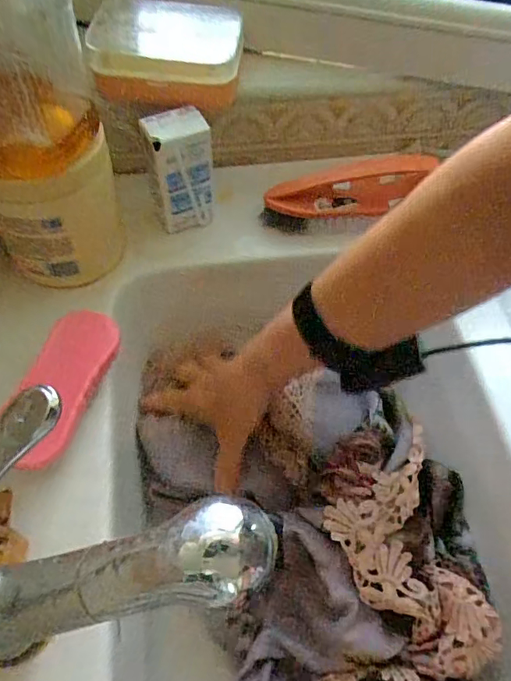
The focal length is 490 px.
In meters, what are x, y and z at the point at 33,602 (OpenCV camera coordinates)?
(-0.106, 0.126, 0.239)

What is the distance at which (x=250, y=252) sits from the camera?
1.623 feet

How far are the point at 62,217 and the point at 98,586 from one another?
0.273 metres

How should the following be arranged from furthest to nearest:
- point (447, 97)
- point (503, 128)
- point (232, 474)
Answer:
1. point (447, 97)
2. point (232, 474)
3. point (503, 128)

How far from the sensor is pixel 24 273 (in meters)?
0.436

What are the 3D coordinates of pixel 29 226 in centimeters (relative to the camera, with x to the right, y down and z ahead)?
(-17.8, -9.0, 38.7)

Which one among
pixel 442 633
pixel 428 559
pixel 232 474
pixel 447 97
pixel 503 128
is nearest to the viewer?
pixel 503 128

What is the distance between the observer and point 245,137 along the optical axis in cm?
49.6

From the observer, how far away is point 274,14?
443mm

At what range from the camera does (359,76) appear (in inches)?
18.32

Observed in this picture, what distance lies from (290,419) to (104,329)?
0.585 ft

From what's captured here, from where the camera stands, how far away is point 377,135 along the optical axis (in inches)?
20.38

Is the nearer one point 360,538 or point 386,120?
point 360,538

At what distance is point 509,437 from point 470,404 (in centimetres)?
4.0

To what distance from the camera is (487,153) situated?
0.255 metres

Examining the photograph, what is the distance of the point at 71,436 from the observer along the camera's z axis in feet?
1.197

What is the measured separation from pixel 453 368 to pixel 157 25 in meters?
0.394

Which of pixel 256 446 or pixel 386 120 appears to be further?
pixel 386 120

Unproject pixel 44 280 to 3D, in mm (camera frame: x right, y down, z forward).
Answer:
(-191, -54, 446)

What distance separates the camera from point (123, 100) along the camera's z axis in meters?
0.442

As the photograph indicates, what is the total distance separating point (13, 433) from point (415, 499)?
322mm

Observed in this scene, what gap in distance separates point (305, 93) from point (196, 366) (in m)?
0.289

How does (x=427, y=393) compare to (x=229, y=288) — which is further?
(x=229, y=288)
